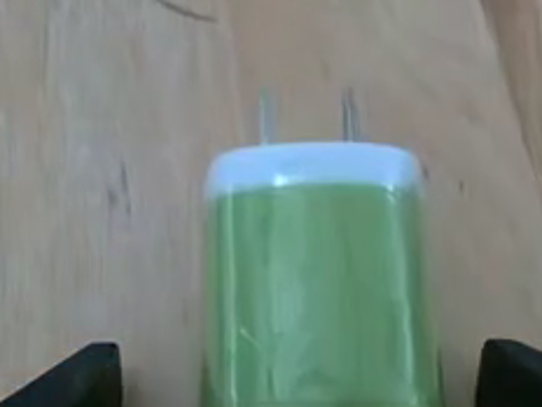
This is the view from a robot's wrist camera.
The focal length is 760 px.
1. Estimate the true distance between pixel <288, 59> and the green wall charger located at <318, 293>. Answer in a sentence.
They're about 6.3 cm apart.
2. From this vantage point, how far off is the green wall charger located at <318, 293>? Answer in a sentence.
I'd estimate 8.5 cm.
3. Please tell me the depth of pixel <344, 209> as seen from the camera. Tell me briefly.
9.0 cm.
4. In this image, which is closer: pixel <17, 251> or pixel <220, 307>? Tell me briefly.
Pixel <220, 307>.
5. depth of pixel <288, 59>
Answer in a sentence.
That's 13.8 cm.
